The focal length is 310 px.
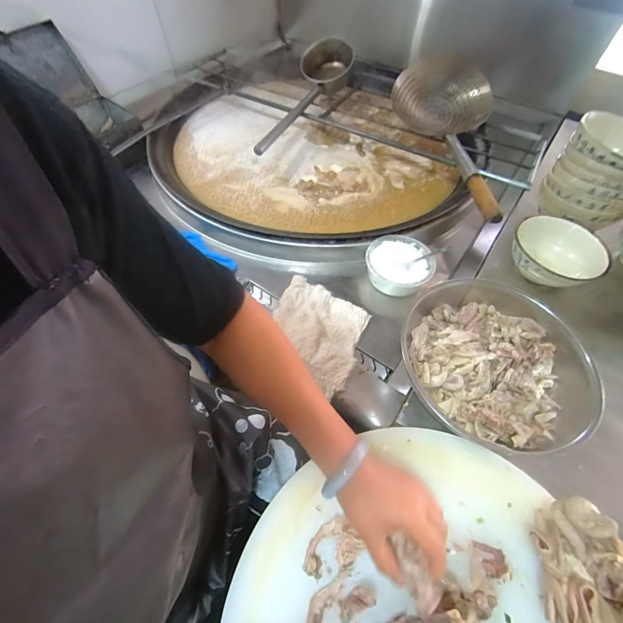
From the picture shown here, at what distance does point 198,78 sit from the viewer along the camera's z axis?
0.82 meters

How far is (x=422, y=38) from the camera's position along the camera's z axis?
637 millimetres

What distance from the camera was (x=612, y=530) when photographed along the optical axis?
307 millimetres

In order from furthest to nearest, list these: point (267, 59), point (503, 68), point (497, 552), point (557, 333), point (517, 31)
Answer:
point (267, 59), point (503, 68), point (517, 31), point (557, 333), point (497, 552)

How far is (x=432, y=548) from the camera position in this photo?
287mm

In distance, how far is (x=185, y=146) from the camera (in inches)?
32.53

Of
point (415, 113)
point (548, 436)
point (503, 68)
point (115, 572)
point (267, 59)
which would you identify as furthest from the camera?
point (267, 59)

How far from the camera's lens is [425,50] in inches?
26.19

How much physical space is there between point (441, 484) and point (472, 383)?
0.465 ft

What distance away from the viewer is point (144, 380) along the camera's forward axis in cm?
19.6

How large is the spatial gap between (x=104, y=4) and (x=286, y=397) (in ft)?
3.31

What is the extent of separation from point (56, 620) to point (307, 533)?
0.27 m

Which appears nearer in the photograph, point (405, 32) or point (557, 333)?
point (557, 333)

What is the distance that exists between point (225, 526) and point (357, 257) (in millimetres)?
541

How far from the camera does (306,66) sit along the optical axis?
2.623 feet

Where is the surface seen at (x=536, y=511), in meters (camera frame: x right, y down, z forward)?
(0.268, 0.238, 0.369)

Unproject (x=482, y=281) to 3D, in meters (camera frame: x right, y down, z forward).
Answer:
(0.276, -0.048, 0.499)

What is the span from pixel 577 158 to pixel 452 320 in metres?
0.30

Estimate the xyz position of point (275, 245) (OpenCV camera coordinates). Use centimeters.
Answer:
(-8.1, -14.6, 69.0)

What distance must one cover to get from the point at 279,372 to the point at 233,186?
0.62 m

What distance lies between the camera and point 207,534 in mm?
364

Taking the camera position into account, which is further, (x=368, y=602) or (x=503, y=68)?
(x=503, y=68)

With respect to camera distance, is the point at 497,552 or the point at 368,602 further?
the point at 497,552
